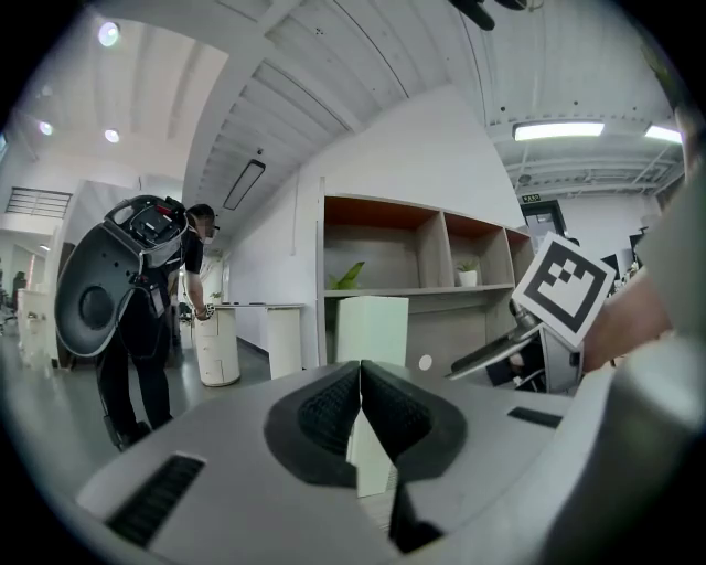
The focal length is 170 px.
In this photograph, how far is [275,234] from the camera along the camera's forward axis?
2103 millimetres

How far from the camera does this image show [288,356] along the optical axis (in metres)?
1.286

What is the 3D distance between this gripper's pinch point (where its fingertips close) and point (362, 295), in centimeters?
21.5

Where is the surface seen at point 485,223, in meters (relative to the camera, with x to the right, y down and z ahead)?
(0.429, -0.190, 0.455)

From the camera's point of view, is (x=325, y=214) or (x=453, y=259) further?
(x=453, y=259)

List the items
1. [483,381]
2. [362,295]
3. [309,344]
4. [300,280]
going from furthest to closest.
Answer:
[300,280]
[309,344]
[362,295]
[483,381]

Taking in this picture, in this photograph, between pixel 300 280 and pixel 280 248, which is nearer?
pixel 300 280

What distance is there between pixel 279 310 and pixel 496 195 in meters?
1.709

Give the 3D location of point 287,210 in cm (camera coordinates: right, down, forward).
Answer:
(-89.9, -92.3, 198.9)

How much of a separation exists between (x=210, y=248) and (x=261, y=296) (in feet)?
9.696

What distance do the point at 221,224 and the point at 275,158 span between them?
2.445 meters

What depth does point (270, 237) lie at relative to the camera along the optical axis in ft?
7.133

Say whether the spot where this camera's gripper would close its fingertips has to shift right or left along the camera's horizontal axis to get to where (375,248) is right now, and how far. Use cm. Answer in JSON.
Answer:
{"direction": "right", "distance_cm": 4.9}

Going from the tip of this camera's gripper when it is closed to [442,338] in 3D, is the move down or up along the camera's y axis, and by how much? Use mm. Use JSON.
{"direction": "down", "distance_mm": 137}

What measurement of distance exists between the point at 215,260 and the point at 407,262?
4.932m

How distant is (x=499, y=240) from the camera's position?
48.7cm

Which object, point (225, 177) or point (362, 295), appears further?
point (225, 177)

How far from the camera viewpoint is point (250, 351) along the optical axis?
2.291 m

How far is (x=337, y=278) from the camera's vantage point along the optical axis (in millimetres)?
449

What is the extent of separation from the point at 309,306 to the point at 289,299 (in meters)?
0.365

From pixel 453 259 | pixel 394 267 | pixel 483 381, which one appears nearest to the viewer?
pixel 483 381

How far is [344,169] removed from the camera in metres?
1.437

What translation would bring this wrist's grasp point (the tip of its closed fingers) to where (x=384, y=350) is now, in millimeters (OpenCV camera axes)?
(26, 31, 81)

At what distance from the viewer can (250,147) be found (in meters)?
1.503

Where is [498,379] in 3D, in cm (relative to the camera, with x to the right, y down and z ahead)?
(11.5, 8.0, 9.9)

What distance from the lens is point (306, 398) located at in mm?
61

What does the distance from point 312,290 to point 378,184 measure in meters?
1.070
